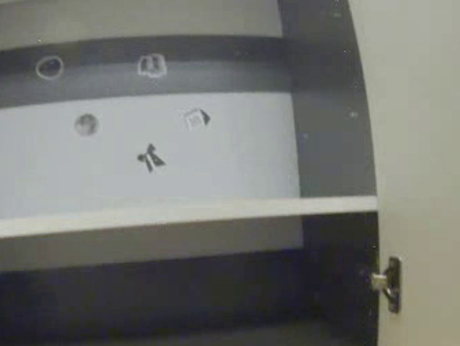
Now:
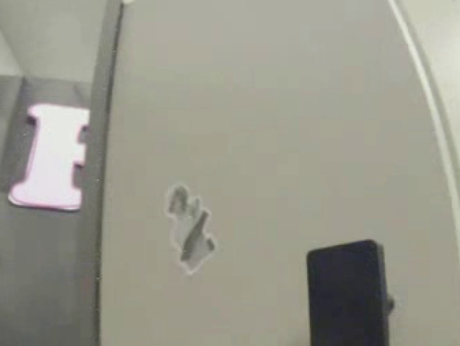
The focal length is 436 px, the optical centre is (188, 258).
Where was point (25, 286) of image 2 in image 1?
out of view
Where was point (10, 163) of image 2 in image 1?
out of view
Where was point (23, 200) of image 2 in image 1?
out of view
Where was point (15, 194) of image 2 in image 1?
out of view
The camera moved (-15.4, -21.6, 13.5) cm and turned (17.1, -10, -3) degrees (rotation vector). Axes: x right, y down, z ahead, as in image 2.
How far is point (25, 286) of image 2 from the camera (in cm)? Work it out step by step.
In image 1: out of view, so can't triangulate
Depth by eye ≈ 91.1 cm
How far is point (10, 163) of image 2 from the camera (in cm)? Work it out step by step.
In image 1: out of view, so can't triangulate
Depth by eye ≈ 101.7 cm
